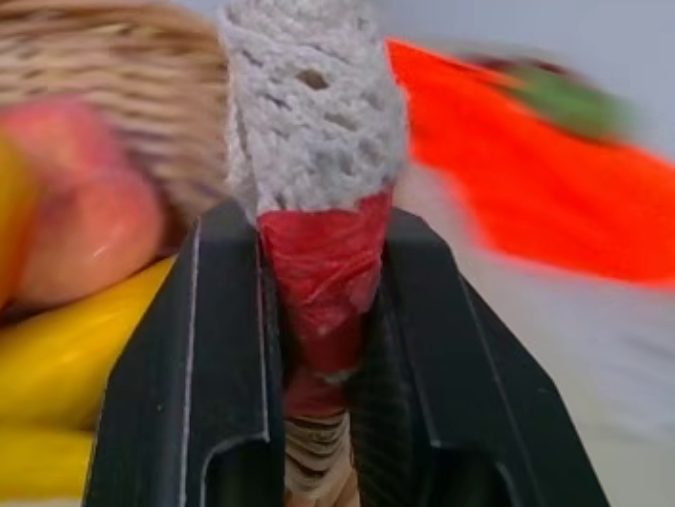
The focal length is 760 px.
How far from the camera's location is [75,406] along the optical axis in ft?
0.594

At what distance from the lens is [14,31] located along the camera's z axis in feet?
0.771

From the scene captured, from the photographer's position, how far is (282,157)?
0.226ft

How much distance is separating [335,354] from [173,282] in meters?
0.017

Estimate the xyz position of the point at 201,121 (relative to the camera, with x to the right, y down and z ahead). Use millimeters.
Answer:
(-46, -45, 249)

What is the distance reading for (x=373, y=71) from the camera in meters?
0.069

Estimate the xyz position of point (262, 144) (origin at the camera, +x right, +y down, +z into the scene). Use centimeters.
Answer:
(-0.7, -1.0, 6.9)

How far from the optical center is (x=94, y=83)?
9.61 inches

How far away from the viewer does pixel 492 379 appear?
68mm

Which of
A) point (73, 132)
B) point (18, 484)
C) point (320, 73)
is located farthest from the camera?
point (73, 132)

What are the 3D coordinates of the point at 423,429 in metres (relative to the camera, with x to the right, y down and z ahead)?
(0.007, 0.014, 0.064)

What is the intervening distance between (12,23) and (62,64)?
21mm

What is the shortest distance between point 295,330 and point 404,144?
0.068 ft

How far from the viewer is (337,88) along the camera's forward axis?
0.223 feet

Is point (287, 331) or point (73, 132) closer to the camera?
point (287, 331)

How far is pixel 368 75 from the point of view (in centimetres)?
6.9

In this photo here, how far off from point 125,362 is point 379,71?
3.5 centimetres

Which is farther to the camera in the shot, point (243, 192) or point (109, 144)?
point (109, 144)

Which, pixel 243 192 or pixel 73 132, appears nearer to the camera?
pixel 243 192

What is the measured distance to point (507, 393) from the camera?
0.068 m

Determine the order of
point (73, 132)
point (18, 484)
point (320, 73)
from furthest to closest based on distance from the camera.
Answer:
point (73, 132) → point (18, 484) → point (320, 73)
